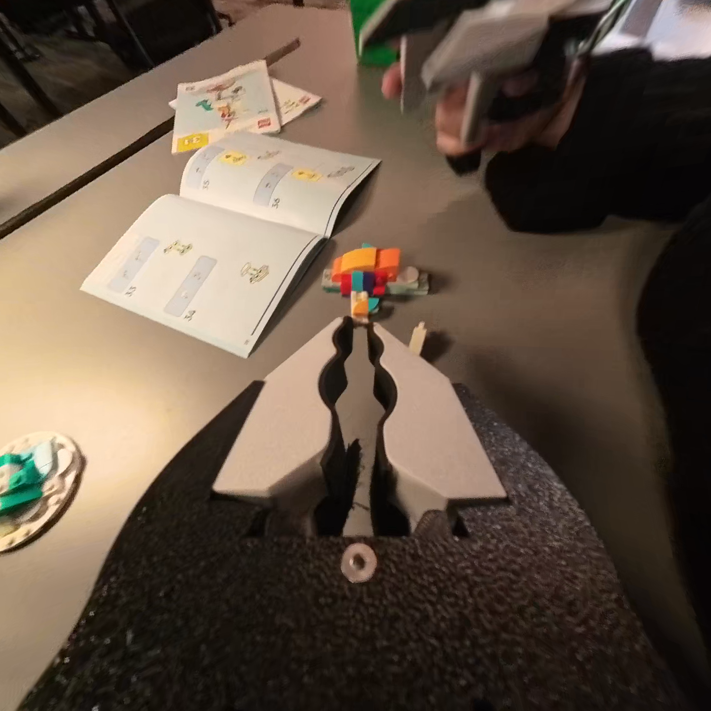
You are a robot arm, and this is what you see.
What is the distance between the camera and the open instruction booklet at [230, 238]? The depth is 10.0 inches.
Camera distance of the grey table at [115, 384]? The depth is 8.1 inches.
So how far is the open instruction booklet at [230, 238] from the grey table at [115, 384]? They're about 5.6 inches apart.
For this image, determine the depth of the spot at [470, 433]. The depth is 3.1 inches.
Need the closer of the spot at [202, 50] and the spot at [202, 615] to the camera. It's the spot at [202, 615].
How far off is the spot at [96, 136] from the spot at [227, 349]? ~15.4 inches
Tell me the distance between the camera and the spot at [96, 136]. The spot at [96, 136] sits about 14.7 inches away.
